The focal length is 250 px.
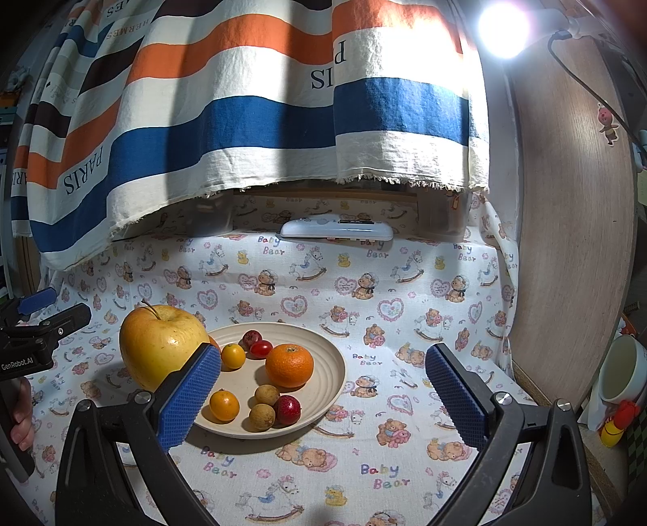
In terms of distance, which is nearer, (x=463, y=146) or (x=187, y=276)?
(x=463, y=146)

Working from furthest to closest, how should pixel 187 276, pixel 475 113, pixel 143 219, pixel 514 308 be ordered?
pixel 143 219, pixel 187 276, pixel 514 308, pixel 475 113

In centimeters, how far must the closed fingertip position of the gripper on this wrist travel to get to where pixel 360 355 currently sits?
19.9

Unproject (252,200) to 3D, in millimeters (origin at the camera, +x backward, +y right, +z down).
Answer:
(-423, -129, -130)

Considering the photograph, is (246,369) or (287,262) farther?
(287,262)

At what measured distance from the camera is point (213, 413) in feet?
0.586

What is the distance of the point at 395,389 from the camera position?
24.1 cm

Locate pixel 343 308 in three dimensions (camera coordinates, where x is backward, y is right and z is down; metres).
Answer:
(-0.331, 0.026, 0.048)

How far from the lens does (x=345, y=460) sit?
157mm

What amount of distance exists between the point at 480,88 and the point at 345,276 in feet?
0.989

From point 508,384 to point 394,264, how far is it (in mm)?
234

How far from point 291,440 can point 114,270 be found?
413 millimetres

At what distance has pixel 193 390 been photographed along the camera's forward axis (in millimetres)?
77

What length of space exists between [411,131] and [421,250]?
15.3cm

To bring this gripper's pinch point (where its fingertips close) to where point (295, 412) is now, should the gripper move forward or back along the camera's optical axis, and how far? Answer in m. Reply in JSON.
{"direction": "forward", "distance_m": 0.055}

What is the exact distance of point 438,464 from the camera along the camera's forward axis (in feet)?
0.473

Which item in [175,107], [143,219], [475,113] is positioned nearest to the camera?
[475,113]

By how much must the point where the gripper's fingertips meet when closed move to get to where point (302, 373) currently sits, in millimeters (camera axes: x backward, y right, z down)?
(-100, -22, 62)

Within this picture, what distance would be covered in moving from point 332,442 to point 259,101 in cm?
35.7

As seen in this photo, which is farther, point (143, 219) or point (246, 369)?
point (143, 219)

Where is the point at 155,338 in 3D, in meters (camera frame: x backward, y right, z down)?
(-0.152, -0.127, 0.050)

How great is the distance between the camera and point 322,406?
20.9cm

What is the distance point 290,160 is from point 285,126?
0.048m

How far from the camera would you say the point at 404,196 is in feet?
1.370

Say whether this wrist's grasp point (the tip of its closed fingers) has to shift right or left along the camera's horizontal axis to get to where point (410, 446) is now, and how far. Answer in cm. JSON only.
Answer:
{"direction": "right", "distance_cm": 7.3}

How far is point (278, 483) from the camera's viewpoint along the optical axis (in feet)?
0.434

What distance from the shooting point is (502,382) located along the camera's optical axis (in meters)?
0.247
